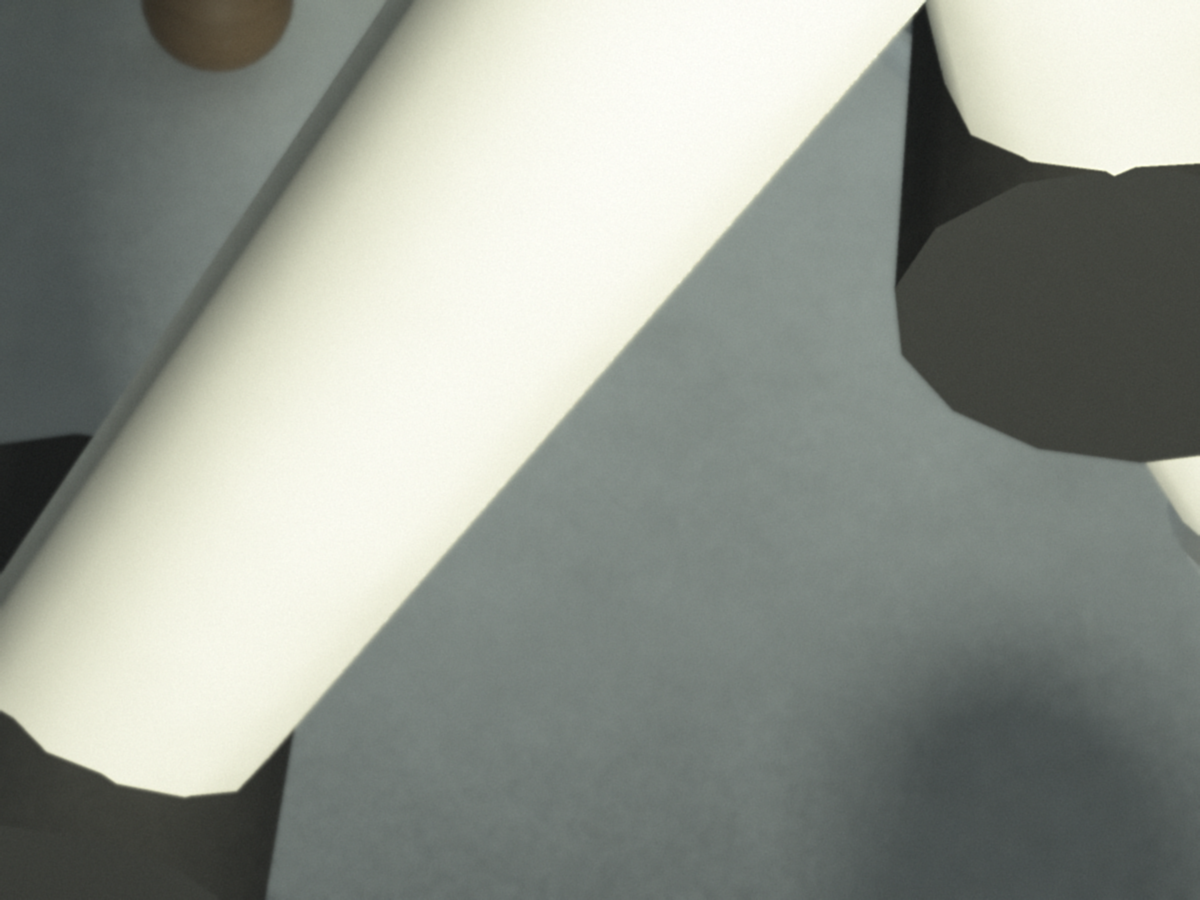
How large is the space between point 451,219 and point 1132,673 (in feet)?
1.488

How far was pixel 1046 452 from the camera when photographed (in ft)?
3.042

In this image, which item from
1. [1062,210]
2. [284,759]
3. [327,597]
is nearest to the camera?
[1062,210]

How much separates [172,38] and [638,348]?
14.4cm

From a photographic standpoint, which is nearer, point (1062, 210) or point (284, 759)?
point (1062, 210)

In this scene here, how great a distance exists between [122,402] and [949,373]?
127mm

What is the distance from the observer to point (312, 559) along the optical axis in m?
0.538

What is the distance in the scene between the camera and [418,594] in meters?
0.885

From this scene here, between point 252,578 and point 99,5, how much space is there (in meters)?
0.460

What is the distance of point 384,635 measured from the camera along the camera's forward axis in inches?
34.55

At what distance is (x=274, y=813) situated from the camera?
632 mm

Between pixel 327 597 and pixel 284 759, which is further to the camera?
pixel 284 759

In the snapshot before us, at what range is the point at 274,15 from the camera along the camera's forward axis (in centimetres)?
94.6

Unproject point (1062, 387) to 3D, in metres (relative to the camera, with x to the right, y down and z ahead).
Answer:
(0.069, -0.009, 0.548)

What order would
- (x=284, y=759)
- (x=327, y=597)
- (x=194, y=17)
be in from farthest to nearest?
1. (x=194, y=17)
2. (x=284, y=759)
3. (x=327, y=597)

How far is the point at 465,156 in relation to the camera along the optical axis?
1.527ft

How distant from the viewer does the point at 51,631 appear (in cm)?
58.3

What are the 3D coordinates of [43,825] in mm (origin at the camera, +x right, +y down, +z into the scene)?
(-89, 60, 592)

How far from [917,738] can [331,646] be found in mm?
334

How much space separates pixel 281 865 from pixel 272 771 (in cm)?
21.4

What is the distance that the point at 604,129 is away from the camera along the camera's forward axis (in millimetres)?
451

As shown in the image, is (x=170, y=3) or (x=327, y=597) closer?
(x=327, y=597)

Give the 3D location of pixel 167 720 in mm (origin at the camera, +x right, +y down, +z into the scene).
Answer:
(-68, 43, 580)
